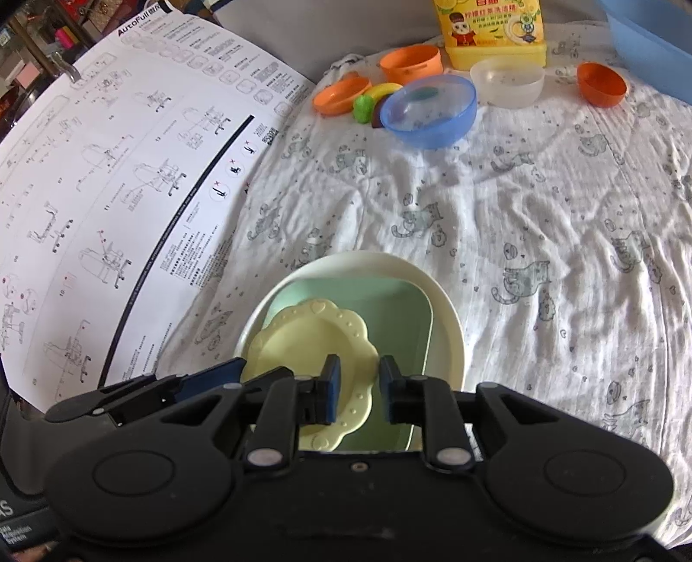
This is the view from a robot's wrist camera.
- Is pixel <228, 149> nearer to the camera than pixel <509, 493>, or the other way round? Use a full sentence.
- Of pixel <509, 493> and pixel <228, 149>, nearest the camera position is pixel <509, 493>.
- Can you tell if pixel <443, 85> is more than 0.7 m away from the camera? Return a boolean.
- False
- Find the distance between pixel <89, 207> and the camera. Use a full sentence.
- The distance between the camera and pixel <89, 207> comes out to 0.33 m.
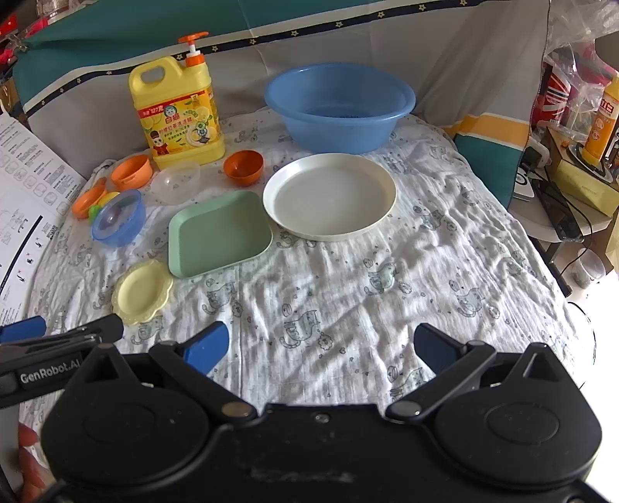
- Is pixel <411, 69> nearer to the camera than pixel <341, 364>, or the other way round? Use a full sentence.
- Of pixel <341, 364> and pixel <411, 69>, nearest the camera position is pixel <341, 364>.
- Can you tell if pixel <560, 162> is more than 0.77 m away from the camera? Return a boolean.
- False
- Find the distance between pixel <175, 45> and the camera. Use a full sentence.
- The distance between the camera and pixel <175, 45> comes out to 0.46 m.
